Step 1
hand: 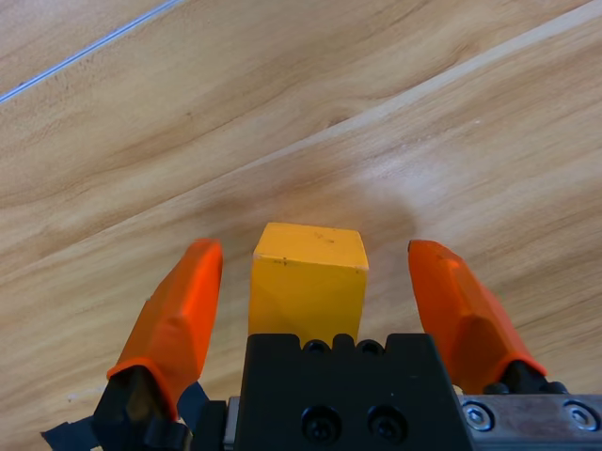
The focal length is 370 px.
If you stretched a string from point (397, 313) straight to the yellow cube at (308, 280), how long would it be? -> 66 mm
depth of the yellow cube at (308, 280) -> 128 mm
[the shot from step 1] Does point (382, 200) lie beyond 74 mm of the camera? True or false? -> true
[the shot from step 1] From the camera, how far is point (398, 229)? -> 161 mm
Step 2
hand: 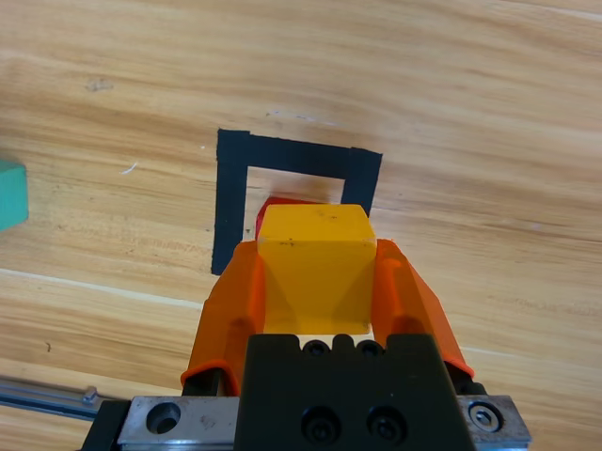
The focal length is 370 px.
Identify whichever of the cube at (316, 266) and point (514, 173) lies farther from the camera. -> point (514, 173)
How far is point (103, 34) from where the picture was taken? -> 214 mm
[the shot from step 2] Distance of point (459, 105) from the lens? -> 211 mm
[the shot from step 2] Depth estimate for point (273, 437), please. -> 64 mm
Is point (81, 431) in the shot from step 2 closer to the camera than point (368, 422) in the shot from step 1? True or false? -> false
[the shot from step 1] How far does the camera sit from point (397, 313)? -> 174 mm
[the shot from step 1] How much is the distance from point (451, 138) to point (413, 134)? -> 15 mm
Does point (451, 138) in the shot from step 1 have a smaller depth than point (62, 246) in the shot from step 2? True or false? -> true
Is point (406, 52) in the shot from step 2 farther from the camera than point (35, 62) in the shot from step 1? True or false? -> true
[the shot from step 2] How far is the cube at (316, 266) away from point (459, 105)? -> 143 mm
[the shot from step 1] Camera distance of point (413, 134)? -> 149 mm
